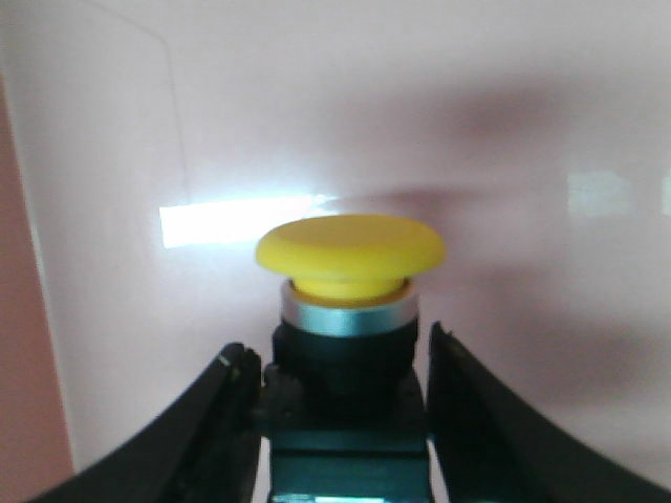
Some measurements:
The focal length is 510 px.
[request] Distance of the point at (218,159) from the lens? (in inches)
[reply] It's about 6.8 inches away.
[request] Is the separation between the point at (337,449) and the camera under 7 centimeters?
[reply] No
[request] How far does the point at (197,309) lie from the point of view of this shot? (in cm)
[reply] Roughly 17.9 centimeters from the viewpoint.
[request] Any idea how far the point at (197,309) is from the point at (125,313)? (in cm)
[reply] That's roughly 2.6 centimeters.
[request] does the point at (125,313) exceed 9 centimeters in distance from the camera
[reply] Yes
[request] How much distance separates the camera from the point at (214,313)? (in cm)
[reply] Looks like 17.9 centimeters.
